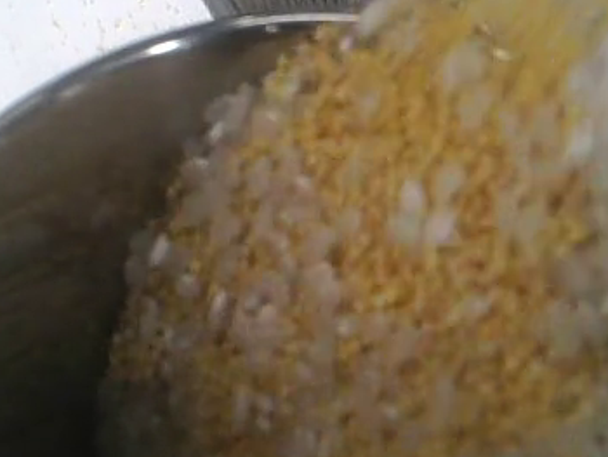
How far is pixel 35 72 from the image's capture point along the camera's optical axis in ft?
1.229

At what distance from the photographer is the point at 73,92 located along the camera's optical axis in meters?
0.099

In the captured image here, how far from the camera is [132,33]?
29.7cm

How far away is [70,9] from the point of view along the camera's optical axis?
1.062ft

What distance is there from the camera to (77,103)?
3.94 inches

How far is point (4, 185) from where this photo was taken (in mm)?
97

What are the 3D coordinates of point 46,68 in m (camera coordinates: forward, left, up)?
(0.366, 0.112, 0.069)

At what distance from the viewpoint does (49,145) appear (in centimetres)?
10.0

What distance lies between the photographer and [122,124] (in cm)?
10.5

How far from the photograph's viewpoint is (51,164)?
0.101 m
